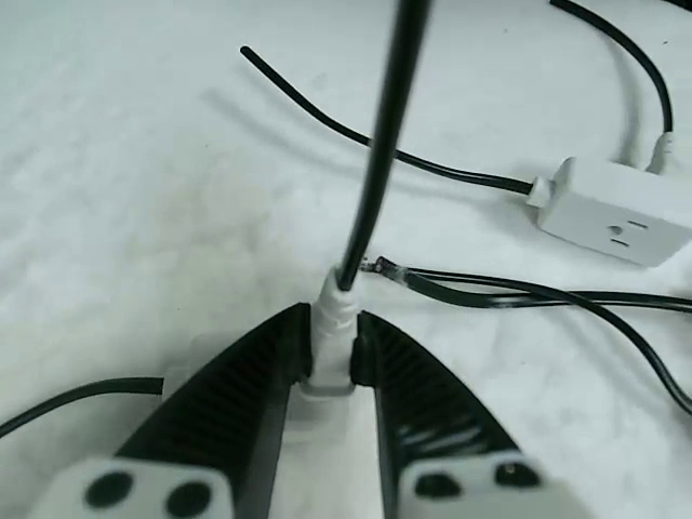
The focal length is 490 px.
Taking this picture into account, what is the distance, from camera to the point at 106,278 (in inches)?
7.28

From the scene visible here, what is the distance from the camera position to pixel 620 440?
156mm

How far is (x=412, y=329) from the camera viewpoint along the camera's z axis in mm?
175

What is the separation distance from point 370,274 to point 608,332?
0.286ft

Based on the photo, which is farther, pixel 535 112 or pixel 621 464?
pixel 535 112

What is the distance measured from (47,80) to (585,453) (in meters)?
0.279

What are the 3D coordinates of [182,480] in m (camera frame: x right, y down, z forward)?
(-0.024, 0.035, 0.075)

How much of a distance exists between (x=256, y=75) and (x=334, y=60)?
43 mm

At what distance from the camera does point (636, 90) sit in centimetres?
25.2

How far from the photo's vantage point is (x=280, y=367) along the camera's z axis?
11.2cm

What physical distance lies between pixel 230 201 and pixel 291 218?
0.090 ft

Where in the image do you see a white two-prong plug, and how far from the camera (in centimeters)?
(334, 307), 12.4 centimeters

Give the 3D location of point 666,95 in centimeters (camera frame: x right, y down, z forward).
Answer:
(16.1, -7.7, 24.3)

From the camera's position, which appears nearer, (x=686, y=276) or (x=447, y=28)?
(x=686, y=276)

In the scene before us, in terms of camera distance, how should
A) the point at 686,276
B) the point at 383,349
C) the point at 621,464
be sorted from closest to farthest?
the point at 383,349 < the point at 621,464 < the point at 686,276

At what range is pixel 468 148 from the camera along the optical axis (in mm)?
228

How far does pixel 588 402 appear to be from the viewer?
6.38 inches

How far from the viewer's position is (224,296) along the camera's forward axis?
7.24 inches
